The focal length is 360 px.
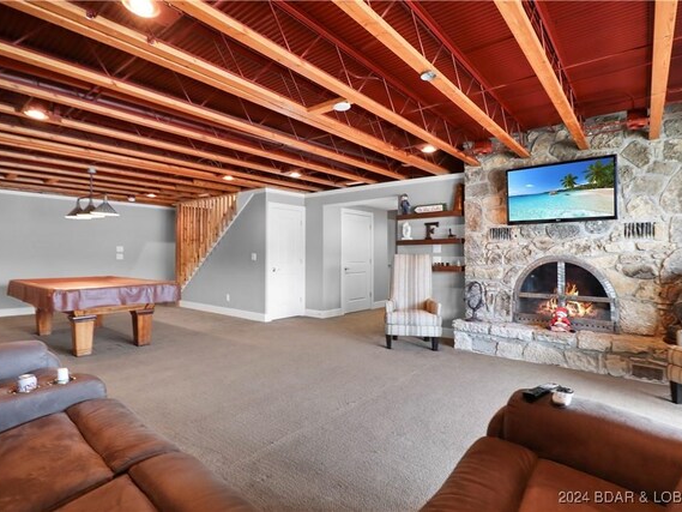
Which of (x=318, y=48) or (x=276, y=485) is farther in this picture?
(x=318, y=48)

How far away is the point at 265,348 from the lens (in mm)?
4719

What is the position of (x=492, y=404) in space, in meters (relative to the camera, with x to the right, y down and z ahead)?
(1.24, 1.21, 2.94)

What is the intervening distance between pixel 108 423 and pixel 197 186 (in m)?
5.75

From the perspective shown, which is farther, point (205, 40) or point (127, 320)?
point (127, 320)

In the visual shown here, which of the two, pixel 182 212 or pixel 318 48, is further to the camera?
pixel 182 212

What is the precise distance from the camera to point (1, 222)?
7.09 meters

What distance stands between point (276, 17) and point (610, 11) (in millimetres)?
2029

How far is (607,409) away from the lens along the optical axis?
1.45m

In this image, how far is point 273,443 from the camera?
7.78 ft

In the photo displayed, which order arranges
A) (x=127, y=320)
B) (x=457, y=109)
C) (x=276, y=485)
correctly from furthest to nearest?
(x=127, y=320), (x=457, y=109), (x=276, y=485)

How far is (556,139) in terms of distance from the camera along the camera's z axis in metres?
4.21

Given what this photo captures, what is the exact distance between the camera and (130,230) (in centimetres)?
866

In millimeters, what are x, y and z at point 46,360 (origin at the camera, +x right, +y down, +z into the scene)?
(-1727, 611, 2152)

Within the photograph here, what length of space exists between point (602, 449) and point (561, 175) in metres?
3.59

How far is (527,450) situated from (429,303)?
3391 mm

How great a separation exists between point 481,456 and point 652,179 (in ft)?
12.7

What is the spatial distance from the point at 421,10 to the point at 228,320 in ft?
19.0

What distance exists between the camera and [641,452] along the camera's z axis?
4.08ft

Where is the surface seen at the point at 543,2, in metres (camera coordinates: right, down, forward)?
(1.22, -1.52, 2.16)

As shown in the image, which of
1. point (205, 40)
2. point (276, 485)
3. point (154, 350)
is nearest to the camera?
point (276, 485)

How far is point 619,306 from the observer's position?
3860 mm

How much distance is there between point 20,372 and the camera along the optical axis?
80.4 inches
